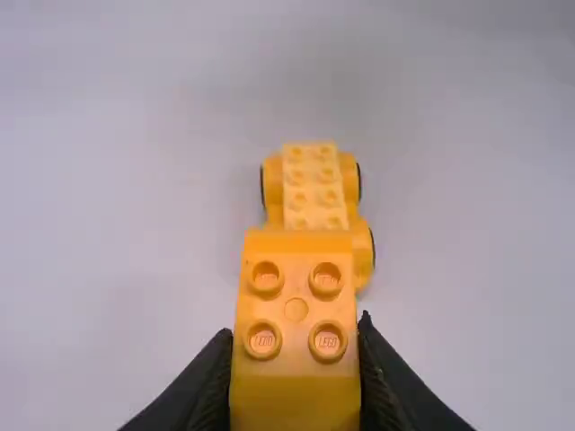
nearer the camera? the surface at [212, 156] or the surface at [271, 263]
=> The surface at [271, 263], it seems.
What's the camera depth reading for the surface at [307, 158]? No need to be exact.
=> I'd say 20 centimeters.
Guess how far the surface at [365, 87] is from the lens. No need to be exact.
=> About 30 centimeters from the camera.
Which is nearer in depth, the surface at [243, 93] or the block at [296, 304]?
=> Going with the block at [296, 304].
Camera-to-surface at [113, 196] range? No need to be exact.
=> Estimated at 24 centimeters.
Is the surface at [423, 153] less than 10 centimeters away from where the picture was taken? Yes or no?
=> No.
